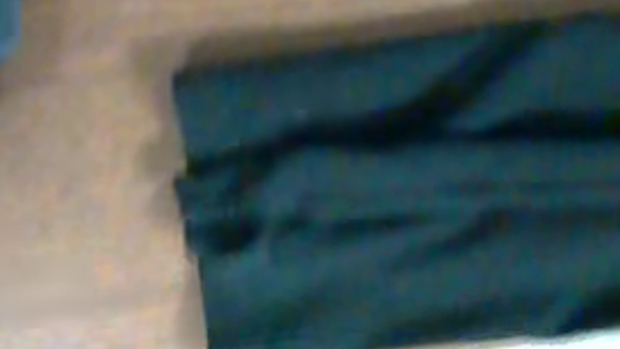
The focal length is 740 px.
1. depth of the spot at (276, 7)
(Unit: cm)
35.8 cm
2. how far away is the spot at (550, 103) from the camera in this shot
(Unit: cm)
34.3 cm
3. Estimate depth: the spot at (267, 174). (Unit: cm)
33.9 cm
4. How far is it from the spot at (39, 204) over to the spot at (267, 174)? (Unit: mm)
114 mm
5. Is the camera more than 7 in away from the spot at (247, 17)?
yes
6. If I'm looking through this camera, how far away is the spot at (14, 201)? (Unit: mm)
367 mm
